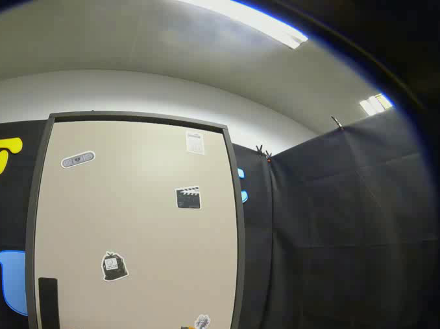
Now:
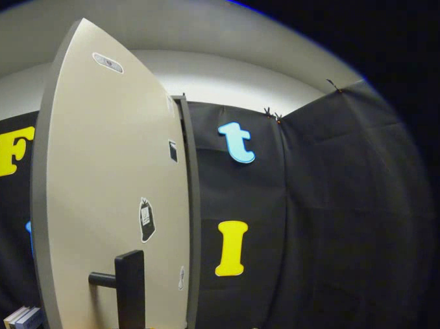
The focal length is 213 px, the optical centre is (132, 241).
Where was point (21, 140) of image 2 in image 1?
[3, 151]
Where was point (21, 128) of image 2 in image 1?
[6, 138]
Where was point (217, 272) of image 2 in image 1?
hidden
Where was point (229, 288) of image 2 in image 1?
hidden
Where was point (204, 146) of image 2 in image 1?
hidden
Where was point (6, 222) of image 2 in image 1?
out of view
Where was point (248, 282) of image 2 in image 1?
hidden
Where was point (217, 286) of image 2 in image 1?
hidden
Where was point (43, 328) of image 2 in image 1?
out of view
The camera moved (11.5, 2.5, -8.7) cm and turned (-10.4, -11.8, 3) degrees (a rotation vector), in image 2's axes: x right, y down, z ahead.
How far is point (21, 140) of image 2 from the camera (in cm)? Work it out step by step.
In image 1: (3, 151)
Lens distortion: too large to triangulate
Depth by eye ≈ 82.0 cm
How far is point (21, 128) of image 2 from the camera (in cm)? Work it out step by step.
In image 1: (6, 138)
Lens distortion: too large to triangulate
Depth by eye ≈ 81.1 cm
